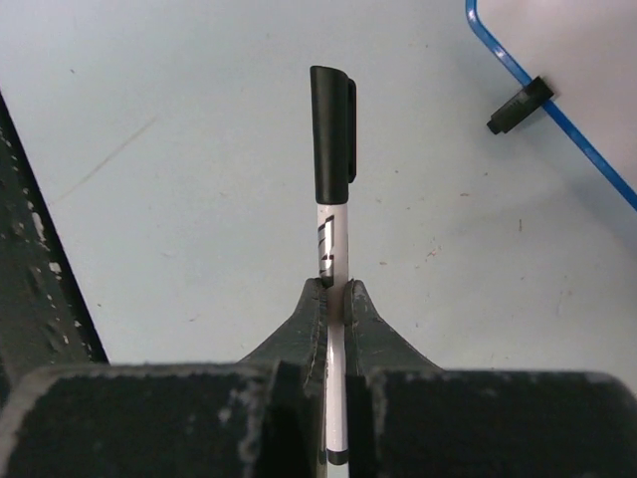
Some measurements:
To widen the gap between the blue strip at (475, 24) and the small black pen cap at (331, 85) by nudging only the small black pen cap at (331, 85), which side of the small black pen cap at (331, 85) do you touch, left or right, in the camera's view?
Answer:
Right
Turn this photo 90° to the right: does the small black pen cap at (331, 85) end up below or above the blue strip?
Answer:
Above
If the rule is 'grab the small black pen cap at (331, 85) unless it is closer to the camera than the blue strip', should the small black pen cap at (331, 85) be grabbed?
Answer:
No
